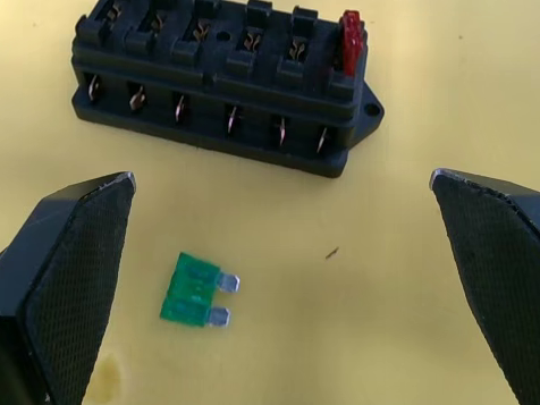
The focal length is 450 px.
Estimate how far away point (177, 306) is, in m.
0.119
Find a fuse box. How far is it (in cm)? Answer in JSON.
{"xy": [224, 85], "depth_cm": 13.8}
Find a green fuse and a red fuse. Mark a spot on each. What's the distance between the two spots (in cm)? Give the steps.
Green fuse: pixel (192, 292), depth ≈ 12.2 cm
Red fuse: pixel (349, 42), depth ≈ 13.5 cm
Difference across the image ≈ 8.5 cm
Depth difference = 13.5 - 12.2 = 1.3 cm
Distance = sqrt(difference across the image^2 + depth difference^2) = sqrt(8.5^2 + 1.3^2) = 8.6 cm
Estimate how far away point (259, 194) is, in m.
0.144
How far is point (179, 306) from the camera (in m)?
0.119
